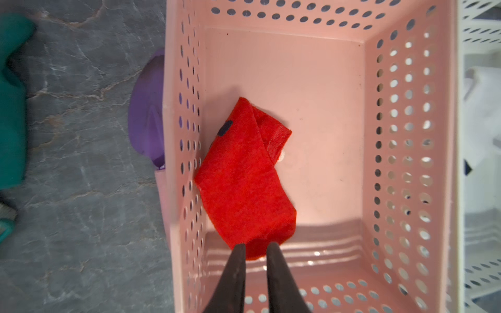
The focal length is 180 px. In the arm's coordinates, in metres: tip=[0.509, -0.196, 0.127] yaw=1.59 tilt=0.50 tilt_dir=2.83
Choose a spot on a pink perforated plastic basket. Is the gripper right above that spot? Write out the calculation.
Pink perforated plastic basket: pixel (401, 135)
Going straight down, the gripper lands at: (238, 209)
Offset right in the image ≈ 0.159 m
Offset up in the image ≈ 0.068 m
Image right, in the arm's axes = (cos(yaw), sin(yaw)) = (cos(1.59), sin(1.59)) = (-0.019, 1.000)
Image up, in the arm's axes = (-sin(yaw), cos(yaw)) = (-1.000, -0.019)
Move = offset right × image right + offset up × image up = 0.159 × (-0.019, 1.000) + 0.068 × (-1.000, -0.019) = (-0.071, 0.158) m
Goal = tip + move = (0.509, -0.196) + (-0.071, 0.158) = (0.438, -0.038) m
Distance to move = √((-0.071)² + 0.158²) = 0.173 m
Lined up (within 0.02 m)? 0.173 ≥ 0.02, so no
